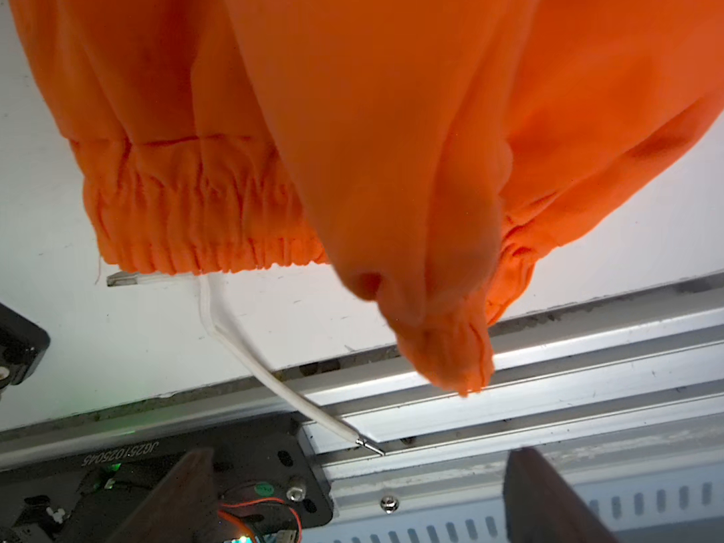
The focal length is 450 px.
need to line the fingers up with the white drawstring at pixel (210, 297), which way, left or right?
Pretty sure it's left.
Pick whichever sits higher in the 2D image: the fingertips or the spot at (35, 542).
The fingertips are higher in the 2D image.
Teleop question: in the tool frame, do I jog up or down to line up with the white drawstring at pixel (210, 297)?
You'd move down.
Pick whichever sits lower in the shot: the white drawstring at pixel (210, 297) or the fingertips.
In the shot, the fingertips appear lower than the white drawstring at pixel (210, 297).
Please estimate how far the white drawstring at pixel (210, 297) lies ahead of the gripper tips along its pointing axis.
103 millimeters ahead.
